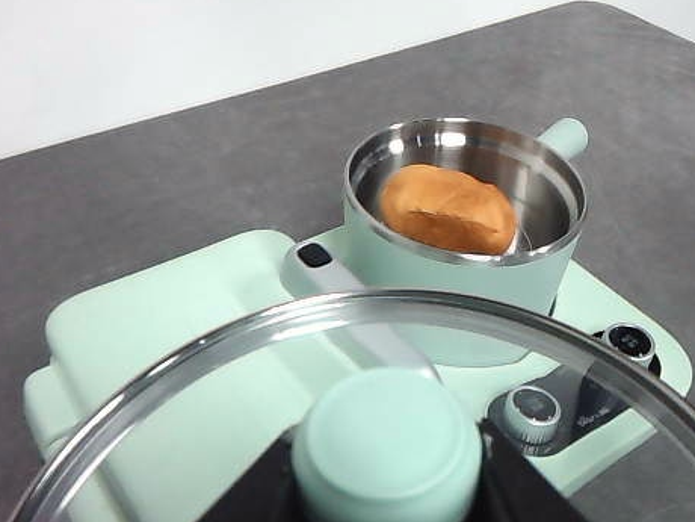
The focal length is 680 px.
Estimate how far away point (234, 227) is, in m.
0.613
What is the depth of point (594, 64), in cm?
89.7
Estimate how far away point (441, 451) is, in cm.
10.5
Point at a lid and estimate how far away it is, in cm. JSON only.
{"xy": [381, 425], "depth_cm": 10.9}
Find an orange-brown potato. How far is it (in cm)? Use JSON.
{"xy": [431, 205], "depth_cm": 43.9}
